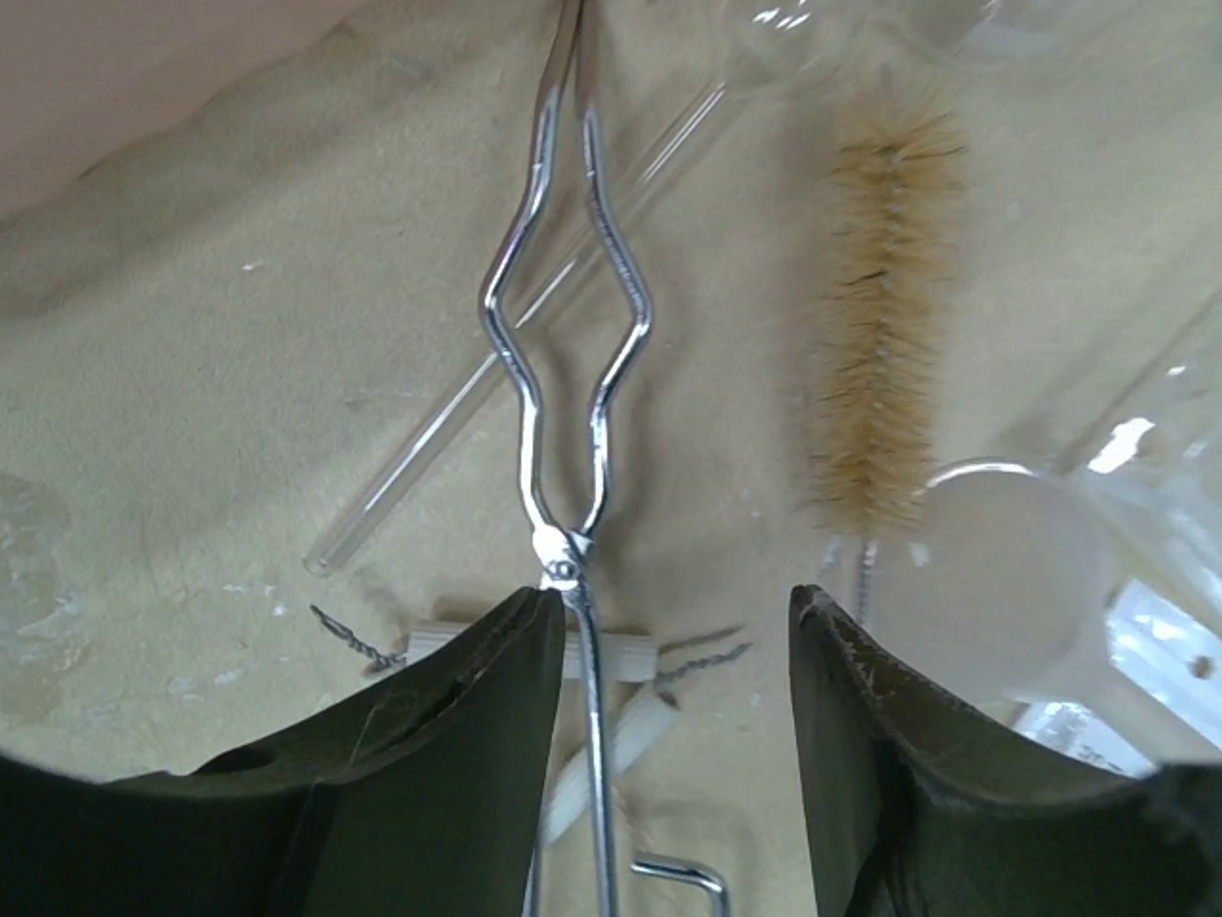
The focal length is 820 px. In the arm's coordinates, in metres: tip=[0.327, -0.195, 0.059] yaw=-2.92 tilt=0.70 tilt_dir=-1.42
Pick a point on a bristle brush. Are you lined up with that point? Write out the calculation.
Bristle brush: at (898, 167)
Where the gripper would land if lowered straight down: (671, 549)
Error right in the image ≈ 0.050 m
Error up in the image ≈ 0.085 m
Image right, in the arm's axes = (cos(yaw), sin(yaw)) = (cos(-2.92), sin(-2.92)) = (-0.976, -0.220)
Image up, in the arm's axes = (-sin(yaw), cos(yaw)) = (0.220, -0.976)
Move = error right × image right + error up × image up = 0.050 × (-0.976, -0.220) + 0.085 × (0.220, -0.976) = (-0.030, -0.094) m
New position = tip + move = (0.327, -0.195) + (-0.030, -0.094) = (0.297, -0.289) m
Length of the move = √((-0.030)² + (-0.094)²) = 0.099 m
Lined up (within 0.02 m)? 0.099 ≥ 0.02, so no
